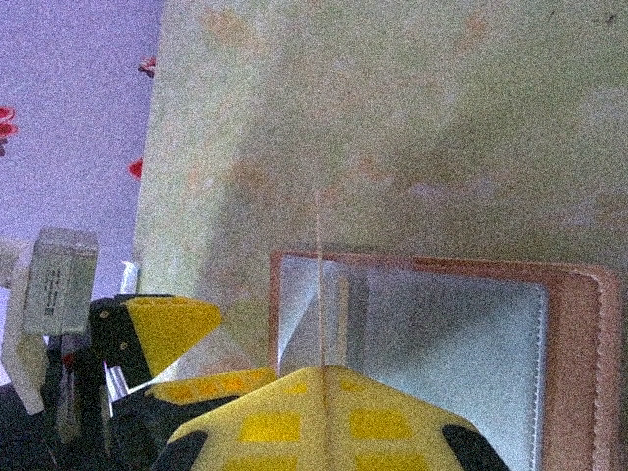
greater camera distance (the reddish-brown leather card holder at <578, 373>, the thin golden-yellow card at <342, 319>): The thin golden-yellow card
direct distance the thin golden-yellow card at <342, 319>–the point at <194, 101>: 0.319 metres
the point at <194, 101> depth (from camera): 0.393 metres
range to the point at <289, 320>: 0.194 metres
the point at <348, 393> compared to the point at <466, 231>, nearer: The point at <348, 393>
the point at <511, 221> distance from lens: 0.115 metres
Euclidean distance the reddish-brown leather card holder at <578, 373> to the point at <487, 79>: 0.093 metres
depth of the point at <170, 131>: 0.459 metres
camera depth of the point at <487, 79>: 0.127 metres
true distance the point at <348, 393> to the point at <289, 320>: 0.120 metres
